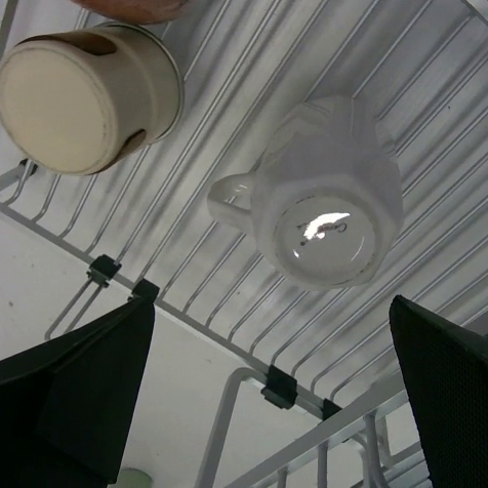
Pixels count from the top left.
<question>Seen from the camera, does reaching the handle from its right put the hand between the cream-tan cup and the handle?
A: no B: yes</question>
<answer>A</answer>
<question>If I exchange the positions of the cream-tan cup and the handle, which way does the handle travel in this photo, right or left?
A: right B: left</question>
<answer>B</answer>
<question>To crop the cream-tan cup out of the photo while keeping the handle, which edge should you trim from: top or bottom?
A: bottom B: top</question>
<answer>B</answer>
